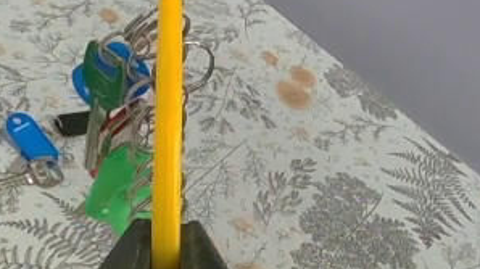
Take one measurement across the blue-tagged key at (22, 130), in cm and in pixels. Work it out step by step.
Actual size ≈ 4.2 cm
Opposite edges: (9, 114), (46, 159)
Apparent size = sqrt((46 - 9)^2 + (159 - 114)^2) = 58 px
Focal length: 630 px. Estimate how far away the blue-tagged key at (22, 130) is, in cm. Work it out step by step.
Distance from the camera = focal length * actual size / apparent size = 630 * 4.2 / 58 = 45.6 cm
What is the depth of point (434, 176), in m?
0.615
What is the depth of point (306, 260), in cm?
47.9
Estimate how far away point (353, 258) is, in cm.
49.9
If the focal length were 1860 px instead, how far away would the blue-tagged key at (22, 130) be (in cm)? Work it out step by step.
Distance from the camera = focal length * actual size / apparent size = 1860 * 4.2 / 58 = 134.7 cm
